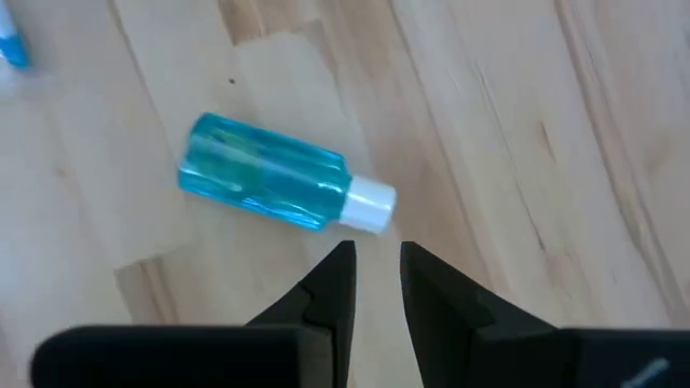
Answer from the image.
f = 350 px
Prompt: From the camera's view, which way should the blue bottle at <257, 170> not be slid if it is meant to get closer to the white cap at <370, 203> sideways: right or left?
A: right B: left
Response: B: left

Prompt: Of the two ends of the x-interval covering the blue bottle at <257, 170> and the white cap at <370, 203>, which, left or right, is set by the white cap at <370, 203>?
A: left B: right
Response: B: right

